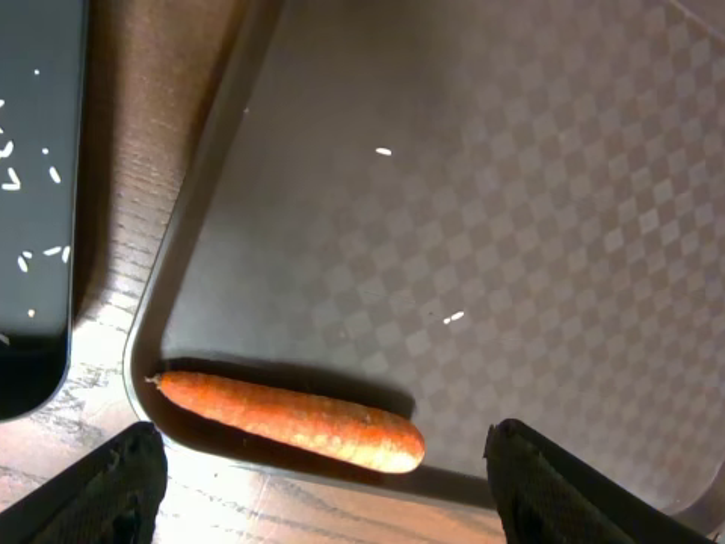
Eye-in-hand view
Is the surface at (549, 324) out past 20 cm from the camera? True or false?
true
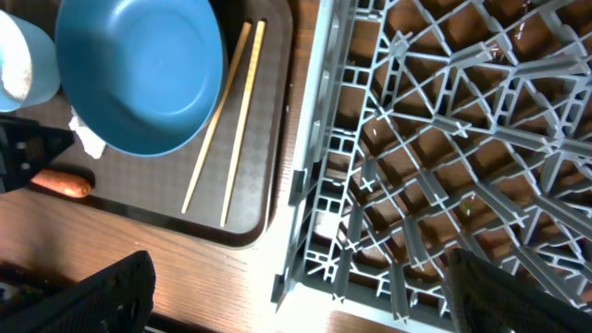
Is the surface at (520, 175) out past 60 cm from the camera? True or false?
false
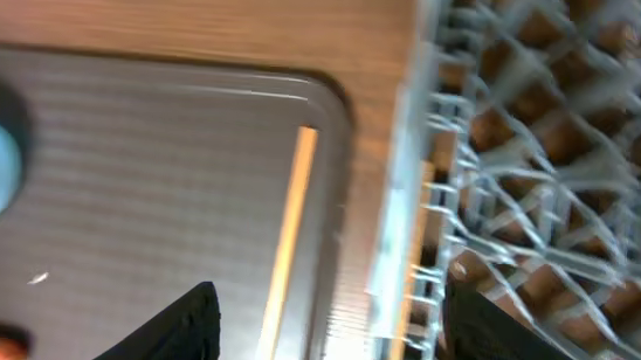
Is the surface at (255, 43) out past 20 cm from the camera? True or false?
true
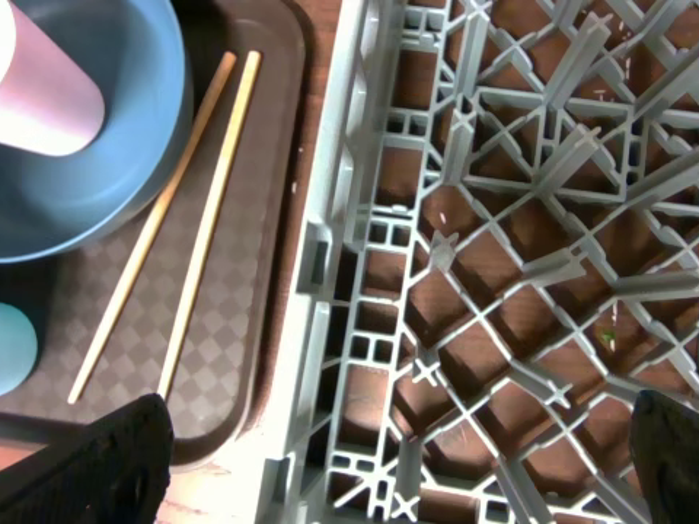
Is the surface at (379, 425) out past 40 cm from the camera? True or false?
false
